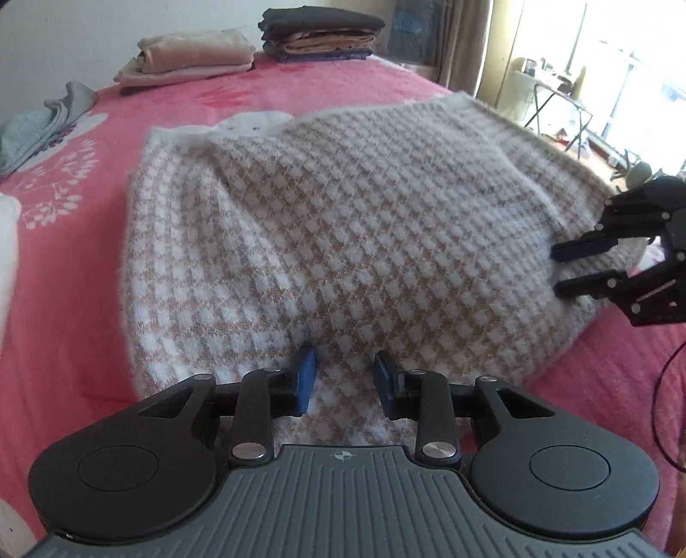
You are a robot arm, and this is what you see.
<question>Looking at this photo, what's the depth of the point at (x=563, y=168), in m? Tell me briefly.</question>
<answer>Around 0.268 m.</answer>
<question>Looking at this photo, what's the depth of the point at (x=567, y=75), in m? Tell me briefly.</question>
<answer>1.226 m, roughly.</answer>
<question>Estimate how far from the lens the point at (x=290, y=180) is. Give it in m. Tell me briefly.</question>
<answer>It's about 0.189 m away.</answer>
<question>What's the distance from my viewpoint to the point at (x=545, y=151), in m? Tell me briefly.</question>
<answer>Its depth is about 0.286 m.</answer>
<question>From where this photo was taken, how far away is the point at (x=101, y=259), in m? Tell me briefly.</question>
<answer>0.191 m from the camera.</answer>
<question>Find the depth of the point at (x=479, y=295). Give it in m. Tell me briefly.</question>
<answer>The point at (x=479, y=295) sits about 0.166 m away.</answer>
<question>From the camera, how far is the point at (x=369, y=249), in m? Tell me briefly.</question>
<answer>About 0.170 m from the camera.</answer>
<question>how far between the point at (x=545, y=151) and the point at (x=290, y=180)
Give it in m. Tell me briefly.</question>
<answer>Best guess: 0.287 m.</answer>
